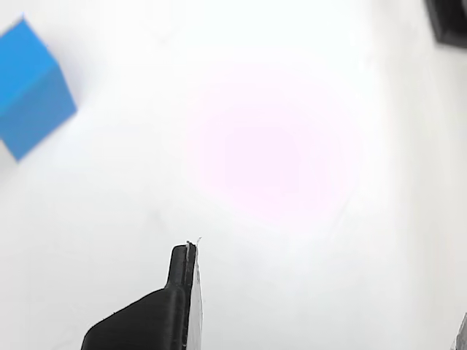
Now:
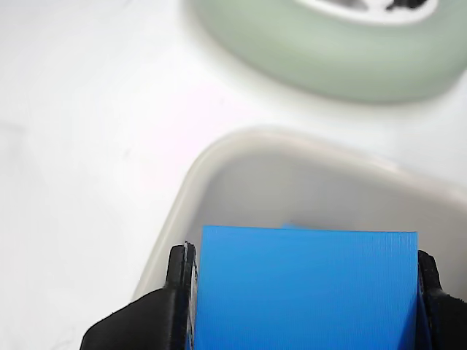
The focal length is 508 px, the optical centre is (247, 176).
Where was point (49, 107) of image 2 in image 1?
out of view
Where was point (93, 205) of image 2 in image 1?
out of view
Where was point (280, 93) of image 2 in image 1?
out of view
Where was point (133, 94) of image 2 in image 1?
out of view
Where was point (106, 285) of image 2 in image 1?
out of view
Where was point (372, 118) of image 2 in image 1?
out of view
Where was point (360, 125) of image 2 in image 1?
out of view
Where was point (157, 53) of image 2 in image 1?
out of view
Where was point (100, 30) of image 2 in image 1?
out of view
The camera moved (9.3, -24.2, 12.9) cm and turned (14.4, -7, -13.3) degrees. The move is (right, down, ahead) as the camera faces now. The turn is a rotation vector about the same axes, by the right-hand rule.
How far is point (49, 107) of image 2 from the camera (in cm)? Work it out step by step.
Same point in image 1: out of view, so can't triangulate
Depth by eye ≈ 36.0 cm
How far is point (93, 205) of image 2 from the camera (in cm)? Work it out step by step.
Same point in image 1: out of view, so can't triangulate
Depth by eye ≈ 31.9 cm
